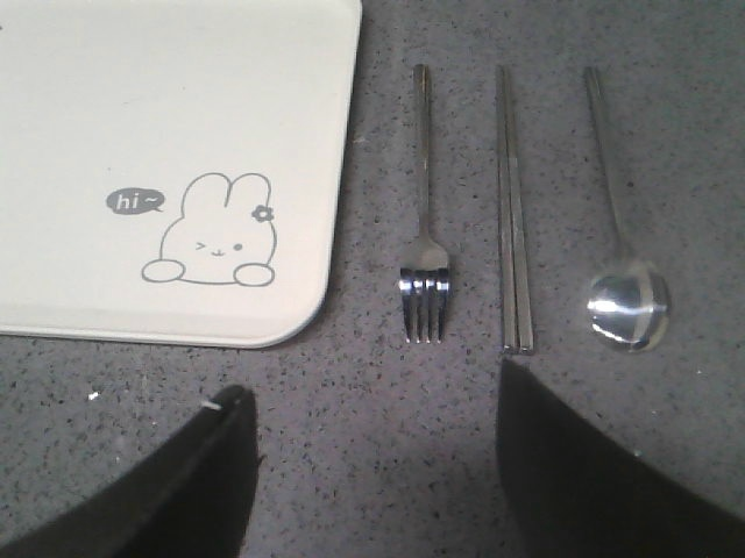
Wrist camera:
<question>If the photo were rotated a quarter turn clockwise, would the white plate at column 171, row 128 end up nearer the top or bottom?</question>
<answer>top</answer>
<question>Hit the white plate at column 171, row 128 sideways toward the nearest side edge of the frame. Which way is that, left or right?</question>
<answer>left</answer>
